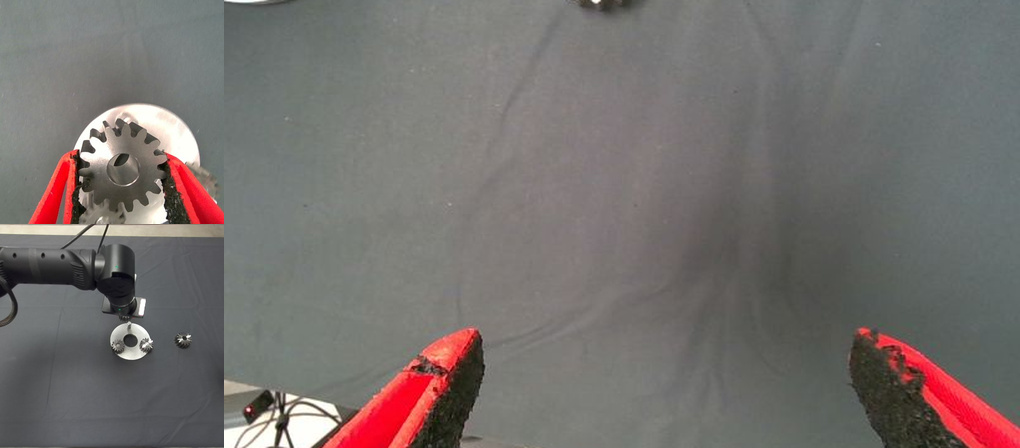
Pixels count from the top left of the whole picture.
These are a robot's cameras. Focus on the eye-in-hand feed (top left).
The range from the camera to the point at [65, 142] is 18.7 centimetres.
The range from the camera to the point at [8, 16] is 16.8 centimetres.
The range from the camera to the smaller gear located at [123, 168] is 9.1 centimetres.
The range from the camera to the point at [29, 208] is 18.8 centimetres.
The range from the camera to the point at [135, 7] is 18.5 centimetres.
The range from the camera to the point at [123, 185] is 8.4 centimetres.
